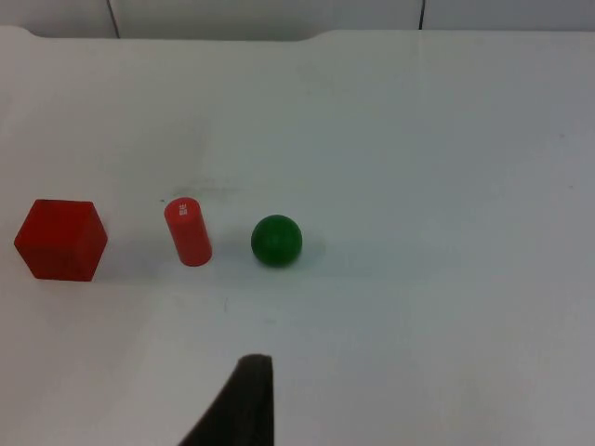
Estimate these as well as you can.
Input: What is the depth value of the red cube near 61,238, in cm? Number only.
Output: 44.9
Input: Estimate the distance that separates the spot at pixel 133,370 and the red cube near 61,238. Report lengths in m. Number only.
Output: 0.119
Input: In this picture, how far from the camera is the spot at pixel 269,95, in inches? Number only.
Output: 25.2
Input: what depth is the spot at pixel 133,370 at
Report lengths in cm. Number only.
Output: 42.5
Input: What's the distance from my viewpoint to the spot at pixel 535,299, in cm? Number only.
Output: 45.4
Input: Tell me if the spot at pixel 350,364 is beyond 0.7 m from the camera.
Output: no
